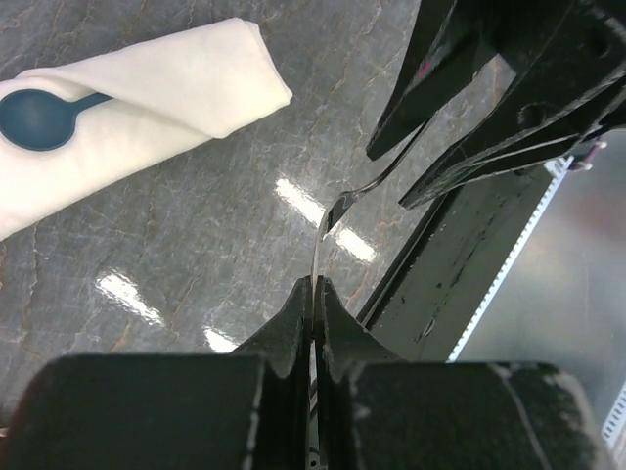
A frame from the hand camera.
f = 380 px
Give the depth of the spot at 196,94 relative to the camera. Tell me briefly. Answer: The camera depth at the spot at 196,94 is 29.9 centimetres.
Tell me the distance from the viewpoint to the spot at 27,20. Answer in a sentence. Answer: The spot at 27,20 lies at roughly 27.9 centimetres from the camera.
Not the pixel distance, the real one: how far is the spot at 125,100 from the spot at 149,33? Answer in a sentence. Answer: The 3D distance between the spot at 125,100 and the spot at 149,33 comes to 7.4 centimetres.
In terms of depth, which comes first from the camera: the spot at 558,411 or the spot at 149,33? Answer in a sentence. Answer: Comparing the spot at 558,411 and the spot at 149,33, the smaller distance from the camera belongs to the spot at 558,411.
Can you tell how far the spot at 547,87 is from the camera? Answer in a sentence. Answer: From the lens, the spot at 547,87 is about 12.0 centimetres away.
